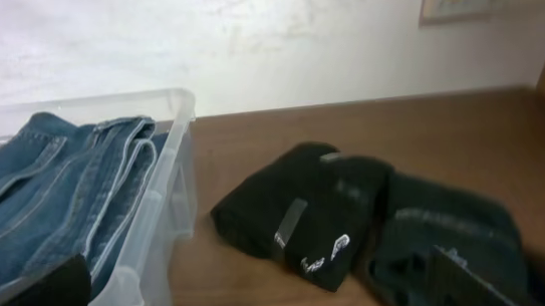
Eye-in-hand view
The span of the garment at 317,184 from edge to edge is 5.1 inches.
